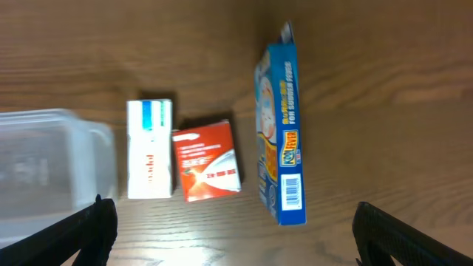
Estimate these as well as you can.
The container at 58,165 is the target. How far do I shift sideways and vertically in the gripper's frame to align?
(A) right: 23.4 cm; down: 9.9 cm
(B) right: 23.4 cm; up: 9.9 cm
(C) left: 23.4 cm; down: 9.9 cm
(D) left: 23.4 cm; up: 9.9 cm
(C)
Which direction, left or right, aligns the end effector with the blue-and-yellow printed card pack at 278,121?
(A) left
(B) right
(B)
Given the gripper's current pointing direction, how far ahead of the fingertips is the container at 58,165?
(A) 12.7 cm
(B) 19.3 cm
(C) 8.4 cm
(B)
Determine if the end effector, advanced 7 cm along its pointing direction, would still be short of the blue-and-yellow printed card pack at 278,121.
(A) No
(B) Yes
(B)
